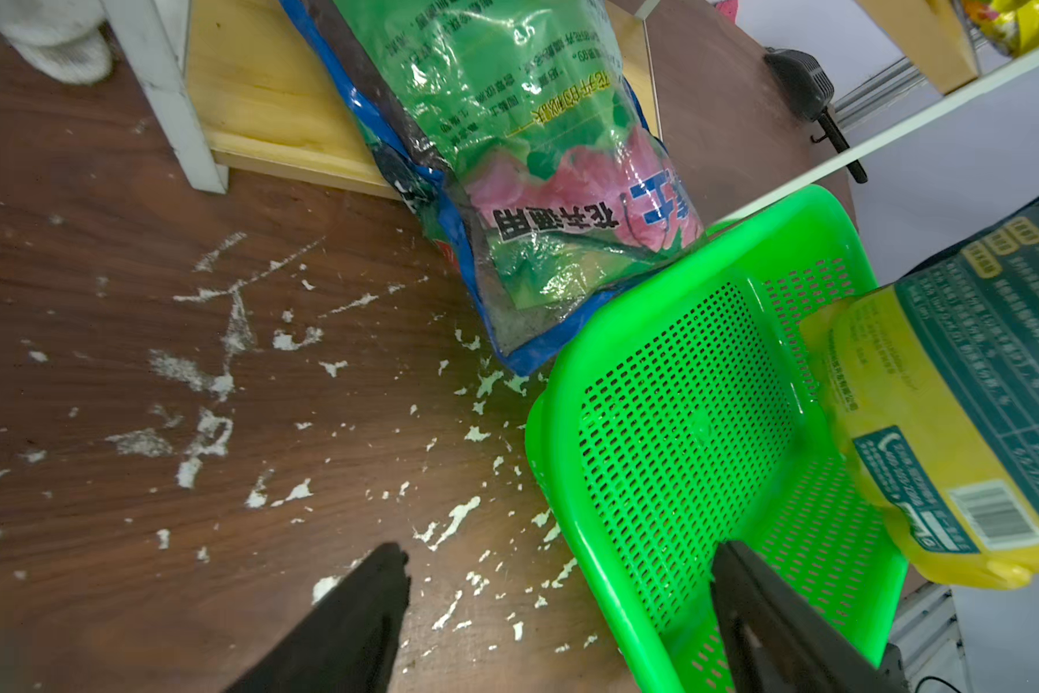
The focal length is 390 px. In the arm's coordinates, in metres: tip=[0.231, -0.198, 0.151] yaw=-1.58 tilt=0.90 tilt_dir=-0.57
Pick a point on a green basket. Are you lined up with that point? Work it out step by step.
Green basket: at (682, 453)
Going straight down, the gripper lands at: (410, 502)
Offset right in the picture ≈ 0.215 m
Offset up in the picture ≈ 0.022 m
Picture right, in the arm's axes = (cos(yaw), sin(yaw)) = (cos(-1.58), sin(-1.58)) = (-0.009, -1.000)
Picture up, in the arm's axes = (-sin(yaw), cos(yaw)) = (1.000, -0.009)
Move = offset right × picture right + offset up × picture up = 0.215 × (-0.009, -1.000) + 0.022 × (1.000, -0.009) = (0.020, -0.215) m
Goal = tip + move = (0.231, -0.198) + (0.020, -0.215) = (0.251, -0.413) m
Distance to move = √(0.020² + (-0.215)²) = 0.216 m
Lined up (within 0.02 m)? 0.216 ≥ 0.02, so no
